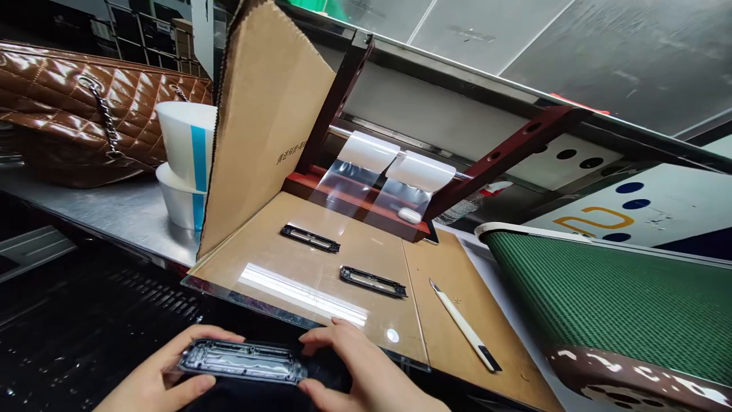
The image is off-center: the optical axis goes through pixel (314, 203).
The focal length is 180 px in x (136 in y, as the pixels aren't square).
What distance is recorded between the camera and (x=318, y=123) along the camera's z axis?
38.5 cm

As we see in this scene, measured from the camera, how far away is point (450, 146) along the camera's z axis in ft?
1.639

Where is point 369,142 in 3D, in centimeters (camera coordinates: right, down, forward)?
(11.6, -17.0, 37.5)

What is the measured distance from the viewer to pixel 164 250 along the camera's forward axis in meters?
0.261

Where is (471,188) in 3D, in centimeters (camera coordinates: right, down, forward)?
(34.5, -4.2, 39.0)

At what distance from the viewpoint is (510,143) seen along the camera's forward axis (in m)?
0.338

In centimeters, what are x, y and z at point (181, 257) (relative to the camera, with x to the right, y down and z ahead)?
(-19.4, 10.5, 25.9)

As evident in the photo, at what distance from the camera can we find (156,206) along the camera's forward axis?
1.062 feet

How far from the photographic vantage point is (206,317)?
0.505 metres

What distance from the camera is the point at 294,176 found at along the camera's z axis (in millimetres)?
462

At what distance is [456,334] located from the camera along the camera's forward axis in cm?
28.4

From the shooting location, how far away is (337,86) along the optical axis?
32.9 cm
